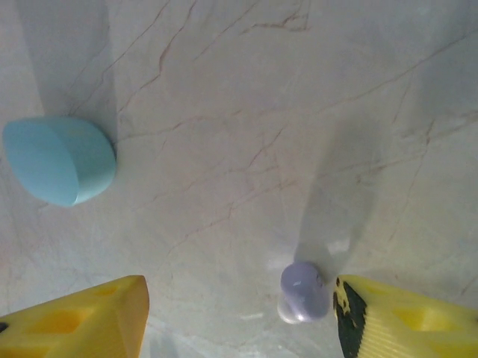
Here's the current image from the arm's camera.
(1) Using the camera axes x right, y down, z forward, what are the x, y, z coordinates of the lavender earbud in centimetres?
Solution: (2.4, 4.0, 10.4)
